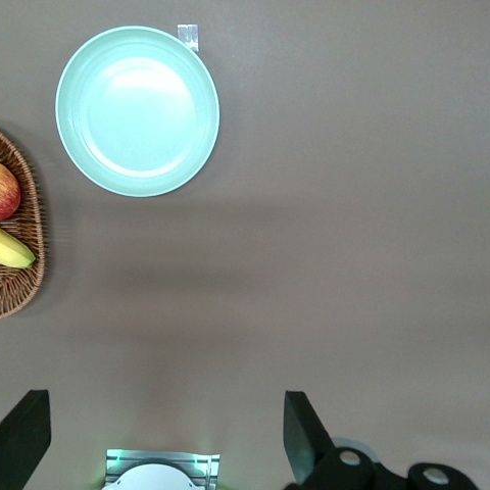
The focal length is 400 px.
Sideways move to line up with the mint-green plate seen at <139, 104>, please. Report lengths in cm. Close to 5.7cm left.
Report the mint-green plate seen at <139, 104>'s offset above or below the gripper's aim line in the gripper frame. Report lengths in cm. Shift 21.3cm up.
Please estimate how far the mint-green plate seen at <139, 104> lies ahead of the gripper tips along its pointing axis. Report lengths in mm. 349mm.
